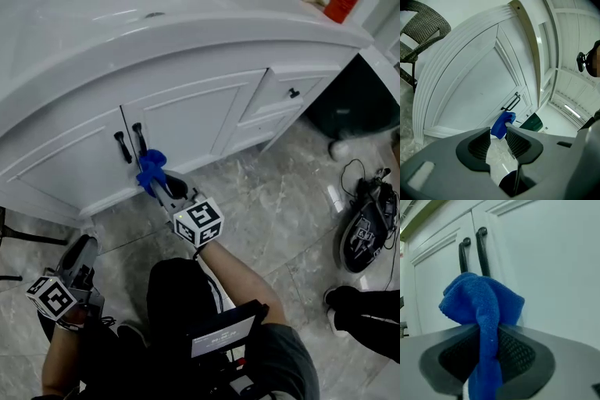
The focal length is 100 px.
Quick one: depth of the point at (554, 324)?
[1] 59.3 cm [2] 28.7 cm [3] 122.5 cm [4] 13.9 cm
4
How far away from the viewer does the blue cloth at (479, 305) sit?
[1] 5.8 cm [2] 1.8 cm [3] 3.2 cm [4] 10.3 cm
4
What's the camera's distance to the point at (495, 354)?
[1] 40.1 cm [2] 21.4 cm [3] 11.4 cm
3
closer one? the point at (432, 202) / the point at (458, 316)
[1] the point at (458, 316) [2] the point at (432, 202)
1
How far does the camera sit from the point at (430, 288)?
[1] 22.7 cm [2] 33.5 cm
1
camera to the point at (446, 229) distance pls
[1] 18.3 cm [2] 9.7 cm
1
